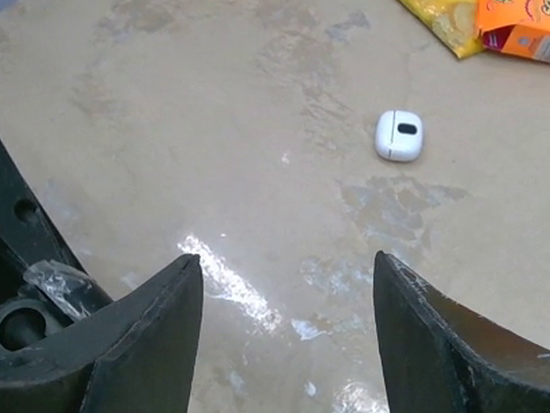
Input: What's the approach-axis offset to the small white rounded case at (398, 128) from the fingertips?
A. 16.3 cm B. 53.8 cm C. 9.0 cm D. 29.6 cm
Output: D
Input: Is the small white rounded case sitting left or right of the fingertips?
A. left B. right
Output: B
